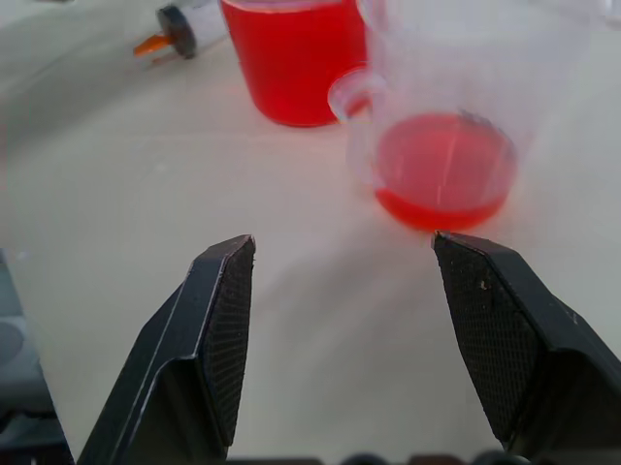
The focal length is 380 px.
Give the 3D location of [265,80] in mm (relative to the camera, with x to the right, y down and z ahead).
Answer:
(-22, -85, 214)

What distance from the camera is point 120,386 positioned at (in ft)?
0.185

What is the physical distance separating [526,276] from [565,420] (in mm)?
24

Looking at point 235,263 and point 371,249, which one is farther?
point 371,249

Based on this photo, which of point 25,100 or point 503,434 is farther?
point 25,100

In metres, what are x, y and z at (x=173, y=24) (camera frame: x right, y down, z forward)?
(-0.097, -0.153, 0.280)

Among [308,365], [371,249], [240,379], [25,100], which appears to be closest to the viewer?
[240,379]

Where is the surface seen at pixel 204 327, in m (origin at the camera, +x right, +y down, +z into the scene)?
(-0.016, 0.015, 0.062)

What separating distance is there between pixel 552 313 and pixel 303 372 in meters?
0.076

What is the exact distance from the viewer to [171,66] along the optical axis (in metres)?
0.287

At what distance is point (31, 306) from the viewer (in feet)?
0.602

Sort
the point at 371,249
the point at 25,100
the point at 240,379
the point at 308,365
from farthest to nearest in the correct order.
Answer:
the point at 25,100
the point at 371,249
the point at 308,365
the point at 240,379

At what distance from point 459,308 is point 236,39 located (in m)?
0.180

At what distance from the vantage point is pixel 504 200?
0.580 ft

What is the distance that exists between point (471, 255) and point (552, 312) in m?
0.021

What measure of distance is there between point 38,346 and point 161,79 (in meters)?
0.195

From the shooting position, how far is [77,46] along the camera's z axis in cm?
32.8

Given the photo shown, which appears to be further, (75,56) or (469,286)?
(75,56)

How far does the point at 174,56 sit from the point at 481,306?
30.0cm

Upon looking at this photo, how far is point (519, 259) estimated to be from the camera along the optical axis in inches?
2.91

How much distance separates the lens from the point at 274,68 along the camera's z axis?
0.206 metres

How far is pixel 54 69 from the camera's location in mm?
311

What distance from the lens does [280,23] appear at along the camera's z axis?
0.186m
